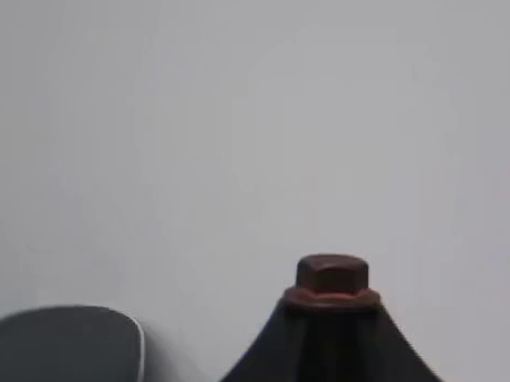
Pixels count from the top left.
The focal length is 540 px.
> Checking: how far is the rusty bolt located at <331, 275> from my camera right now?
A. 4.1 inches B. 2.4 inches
A
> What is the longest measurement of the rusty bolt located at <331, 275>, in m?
0.015 metres
